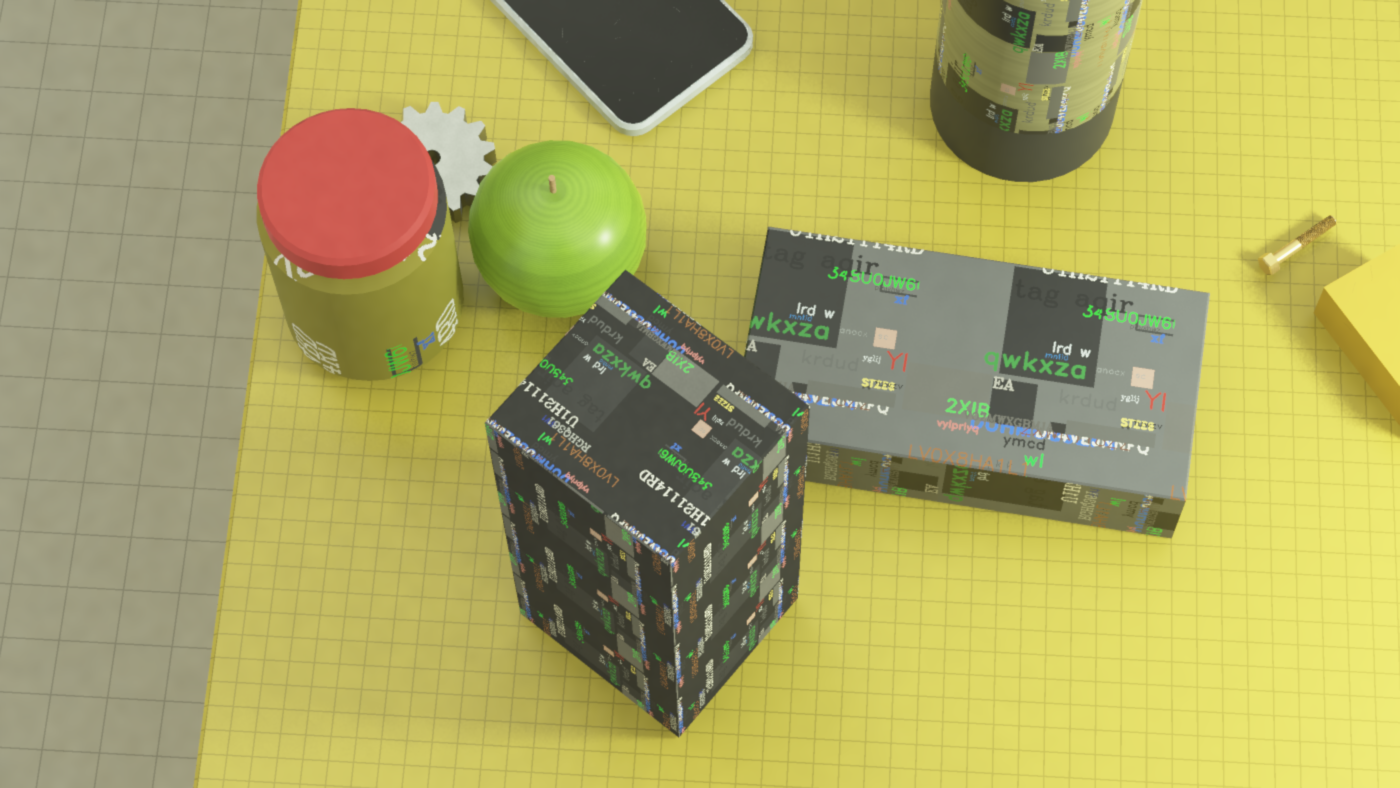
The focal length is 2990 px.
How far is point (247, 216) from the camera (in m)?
1.959
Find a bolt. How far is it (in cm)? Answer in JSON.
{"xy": [1294, 246], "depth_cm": 119.2}
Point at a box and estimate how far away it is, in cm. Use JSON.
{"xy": [984, 379], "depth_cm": 113.2}
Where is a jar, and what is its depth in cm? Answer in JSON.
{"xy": [360, 244], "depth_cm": 108.6}
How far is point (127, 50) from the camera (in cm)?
201.1
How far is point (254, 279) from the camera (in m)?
1.941
